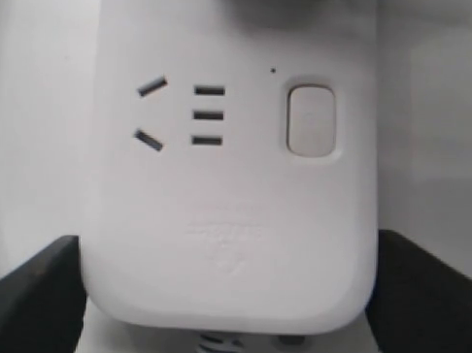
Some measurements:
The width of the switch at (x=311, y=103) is 0.4 inches.
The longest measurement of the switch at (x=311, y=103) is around 0.7 inches.
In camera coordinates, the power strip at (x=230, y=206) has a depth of 4.3 inches.
